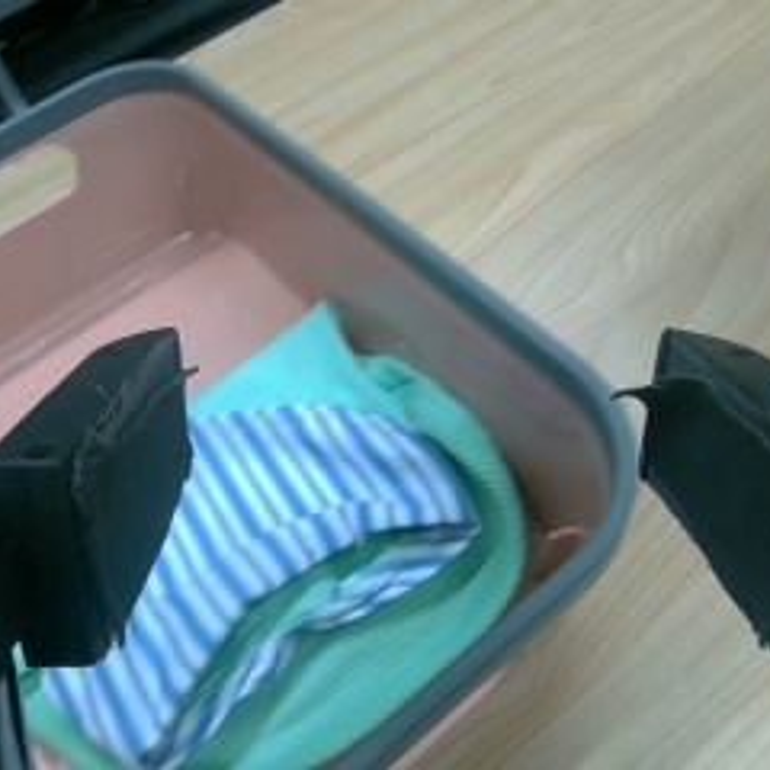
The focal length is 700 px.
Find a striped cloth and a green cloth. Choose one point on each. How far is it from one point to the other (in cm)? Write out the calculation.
Striped cloth: pixel (316, 476), depth ≈ 23.8 cm
Green cloth: pixel (364, 665), depth ≈ 21.7 cm
Offset in the image plane ≈ 5.9 cm
Depth offset = 23.8 - 21.7 = 2.1 cm
Distance = sqrt(offset in the image plane^2 + depth offset^2) = sqrt(5.9^2 + 2.1^2) = 6.3 cm
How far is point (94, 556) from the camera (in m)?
0.073
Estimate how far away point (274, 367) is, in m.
0.262
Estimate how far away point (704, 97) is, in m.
0.355
